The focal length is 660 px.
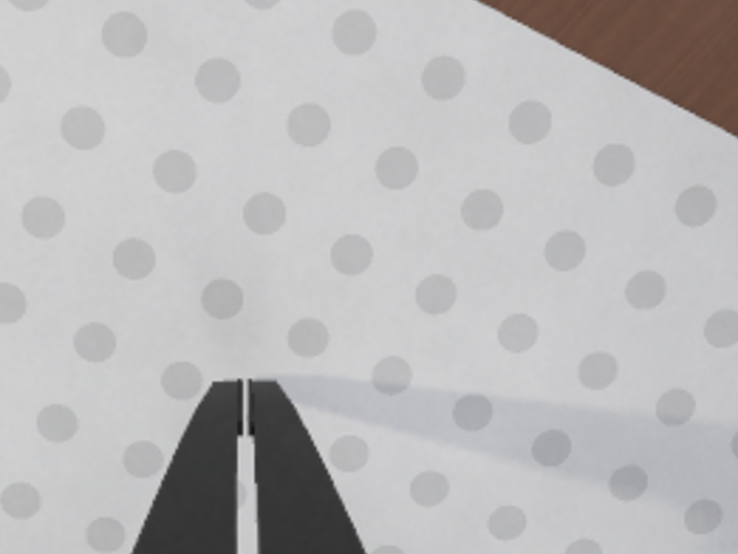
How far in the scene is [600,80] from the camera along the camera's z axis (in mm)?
161

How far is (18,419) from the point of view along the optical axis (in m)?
0.157

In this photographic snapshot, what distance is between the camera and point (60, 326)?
15.2 cm

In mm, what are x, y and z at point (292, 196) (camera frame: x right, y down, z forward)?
(-19, -19, 155)

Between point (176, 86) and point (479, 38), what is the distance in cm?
7.0

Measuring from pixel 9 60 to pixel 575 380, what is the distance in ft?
0.515

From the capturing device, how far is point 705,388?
0.623 ft

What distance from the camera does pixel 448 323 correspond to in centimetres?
17.1

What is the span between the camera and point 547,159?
16.4 cm

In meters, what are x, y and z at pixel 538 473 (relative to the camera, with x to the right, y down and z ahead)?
(0.041, 0.049, 0.188)

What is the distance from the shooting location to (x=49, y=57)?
13.4cm

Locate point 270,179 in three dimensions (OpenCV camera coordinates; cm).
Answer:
(-2.4, -2.3, 15.2)

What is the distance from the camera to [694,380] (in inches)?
7.43

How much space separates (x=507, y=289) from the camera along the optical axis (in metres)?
0.172
